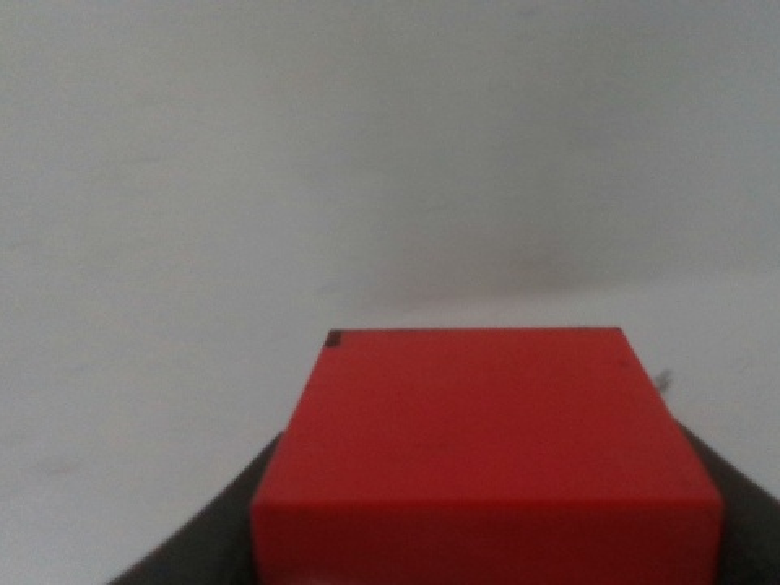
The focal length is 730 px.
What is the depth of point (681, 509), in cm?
8.9
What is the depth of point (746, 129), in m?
0.17
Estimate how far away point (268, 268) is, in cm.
17.0
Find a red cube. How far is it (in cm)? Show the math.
Position in the image: (485, 463)
Opposite edges: (273, 456), (694, 456)
Span in the image = 694 - 273 = 421 px
Physical span ≈ 5.7 cm
Distance = focal length × physical span / span in the image = 730 × 5.7 / 421 = 9.9 cm
